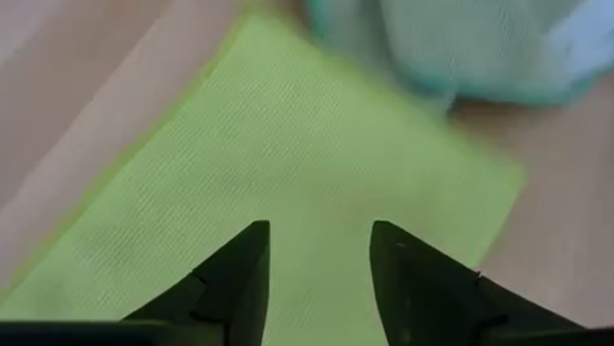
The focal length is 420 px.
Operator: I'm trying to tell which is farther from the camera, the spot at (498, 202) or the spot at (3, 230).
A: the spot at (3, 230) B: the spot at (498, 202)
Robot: B
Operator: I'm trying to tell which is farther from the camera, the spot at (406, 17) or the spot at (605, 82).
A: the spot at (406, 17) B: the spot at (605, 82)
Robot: B
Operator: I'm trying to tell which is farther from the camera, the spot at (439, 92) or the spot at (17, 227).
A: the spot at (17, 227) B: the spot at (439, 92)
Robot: B
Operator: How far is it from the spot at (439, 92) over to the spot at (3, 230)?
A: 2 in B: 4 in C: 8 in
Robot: C
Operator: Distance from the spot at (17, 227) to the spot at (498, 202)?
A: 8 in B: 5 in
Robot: A
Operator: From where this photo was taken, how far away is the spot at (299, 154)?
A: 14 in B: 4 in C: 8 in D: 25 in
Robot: C
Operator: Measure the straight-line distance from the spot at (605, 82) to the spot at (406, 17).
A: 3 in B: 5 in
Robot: B
